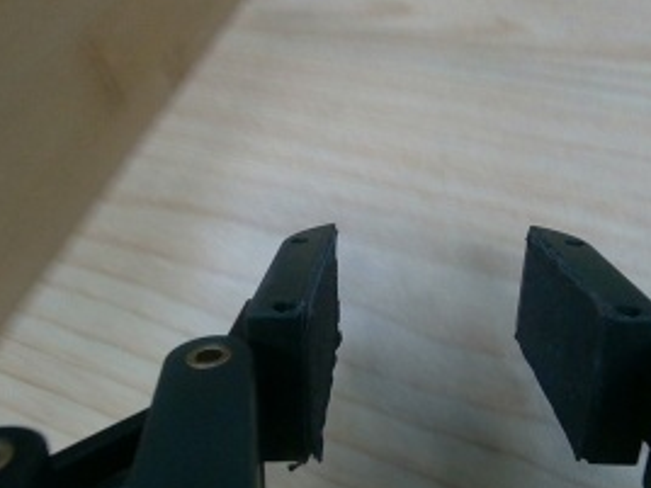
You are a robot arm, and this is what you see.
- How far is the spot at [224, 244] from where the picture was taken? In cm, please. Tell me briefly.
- 13.7cm from the camera.
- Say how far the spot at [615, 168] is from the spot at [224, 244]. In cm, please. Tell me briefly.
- Around 10.5cm, point to point.
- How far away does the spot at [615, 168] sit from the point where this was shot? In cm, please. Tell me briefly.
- I'd estimate 13.5cm.
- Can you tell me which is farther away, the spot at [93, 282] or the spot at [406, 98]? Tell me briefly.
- The spot at [406, 98] is more distant.
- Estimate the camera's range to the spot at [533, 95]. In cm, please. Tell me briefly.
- Maybe 15.1cm.
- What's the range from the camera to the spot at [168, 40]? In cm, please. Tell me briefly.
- Close to 15.9cm.
